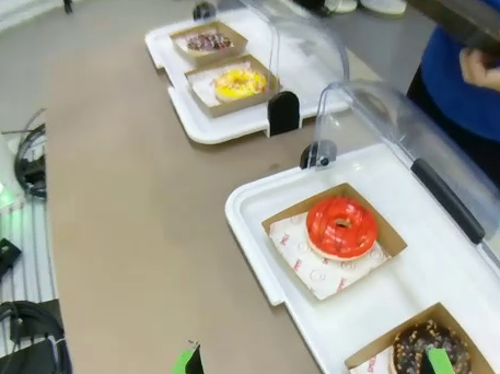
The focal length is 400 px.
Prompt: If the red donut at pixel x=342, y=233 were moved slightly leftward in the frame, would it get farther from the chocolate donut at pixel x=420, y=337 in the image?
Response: Yes.

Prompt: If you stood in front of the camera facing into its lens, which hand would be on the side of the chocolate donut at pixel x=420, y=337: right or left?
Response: Left.

